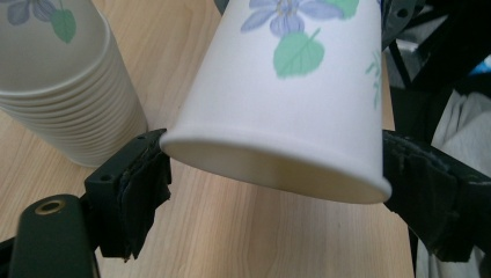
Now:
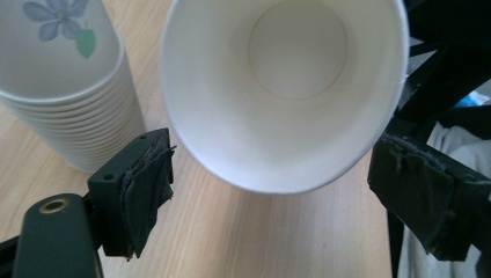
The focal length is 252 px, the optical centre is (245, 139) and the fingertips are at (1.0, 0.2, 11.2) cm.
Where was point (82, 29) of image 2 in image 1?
[58, 9]
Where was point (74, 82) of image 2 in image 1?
[58, 71]
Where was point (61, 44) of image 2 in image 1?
[36, 28]
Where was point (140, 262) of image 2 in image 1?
[151, 253]
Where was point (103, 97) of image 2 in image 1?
[92, 86]
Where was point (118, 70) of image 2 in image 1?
[106, 54]
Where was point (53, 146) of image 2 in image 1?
[51, 142]
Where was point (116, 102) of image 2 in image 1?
[108, 91]
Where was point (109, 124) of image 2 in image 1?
[104, 115]
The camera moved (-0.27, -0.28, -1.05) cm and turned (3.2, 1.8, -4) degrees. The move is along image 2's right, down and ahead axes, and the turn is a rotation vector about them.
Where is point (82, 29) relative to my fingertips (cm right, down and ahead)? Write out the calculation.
In image 1: (58, 9)
Lens distortion: small
Corrected for the turn = (58, 9) rotated by (-3.2, -1.8, 4) degrees = (60, 11)
Parallax in x = 60 - 82 = -22 px
Pixels from centre = 60 - 245 = -185 px
Depth = (focal length * move right - pixels from centre * move ahead) / parallax = (252 * (-0.27) - (-185) * (-1.05)) / (-22) = (-68.04 - 194.25) / (-22) = -262.29 / (-22) = 11.9 cm
Right of the camera = (x - centre x) * depth / focal length = (82 - 245) * 11.9 / 252 = -7.7 cm
Down from the camera = (y - centre y) * depth / focal length = (29 - 139) * 11.9 / 252 = -5.2 cm
From the fingertips = (right, down, depth) - fingertips = (-7.7, -5.2, 11.9) - (1.0, 0.2, 11.2) = (-8.7, -5.4, 0.7) cm
Between the fingers? no
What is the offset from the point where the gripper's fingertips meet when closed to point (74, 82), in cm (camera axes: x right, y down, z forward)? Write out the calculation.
In image 1: (58, 71)
Lens distortion: small
Corrected for the turn = (58, 71) rotated by (-3.2, -1.8, 4) degrees = (53, 71)
Parallax in x = 53 - 74 = -21 px
Pixels from centre = 53 - 245 = -192 px
Depth = (focal length * move right - pixels from centre * move ahead) / parallax = (252 * (-0.27) - (-192) * (-1.05)) / (-21) = (-68.04 - 201.6) / (-21) = -269.64 / (-21) = 12.8 cm
Right of the camera = (x - centre x) * depth / focal length = (74 - 245) * 12.8 / 252 = -8.7 cm
Down from the camera = (y - centre y) * depth / focal length = (82 - 139) * 12.8 / 252 = -2.9 cm
From the fingertips = (right, down, depth) - fingertips = (-8.7, -2.9, 12.8) - (1.0, 0.2, 11.2) = (-9.7, -3.1, 1.6) cm
Between the fingers? no
